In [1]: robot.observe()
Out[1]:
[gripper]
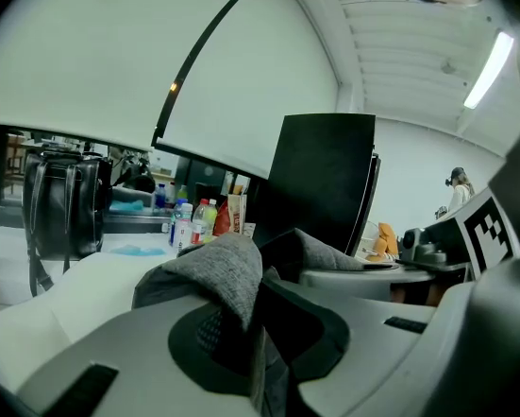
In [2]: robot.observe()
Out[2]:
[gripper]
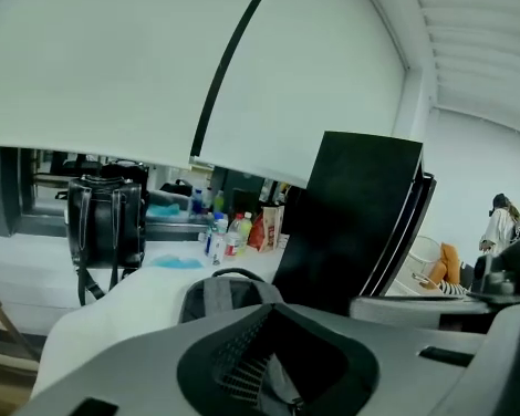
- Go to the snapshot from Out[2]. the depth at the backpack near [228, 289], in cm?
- 39.3 cm
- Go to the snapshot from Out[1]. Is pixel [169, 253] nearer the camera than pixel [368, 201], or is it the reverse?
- pixel [169, 253]
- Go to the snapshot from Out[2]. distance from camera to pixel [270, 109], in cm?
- 68.8 cm
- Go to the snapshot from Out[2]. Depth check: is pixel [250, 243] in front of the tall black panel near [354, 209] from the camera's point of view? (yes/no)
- no
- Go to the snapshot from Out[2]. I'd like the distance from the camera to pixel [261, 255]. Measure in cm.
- 87.4 cm
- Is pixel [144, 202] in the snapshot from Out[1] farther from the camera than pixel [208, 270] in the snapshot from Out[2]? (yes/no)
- yes
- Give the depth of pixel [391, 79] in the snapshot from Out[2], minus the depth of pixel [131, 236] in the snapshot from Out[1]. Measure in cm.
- 63.2 cm
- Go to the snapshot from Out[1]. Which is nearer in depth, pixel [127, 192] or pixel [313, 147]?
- pixel [313, 147]
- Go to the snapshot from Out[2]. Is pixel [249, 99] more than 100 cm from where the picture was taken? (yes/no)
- no
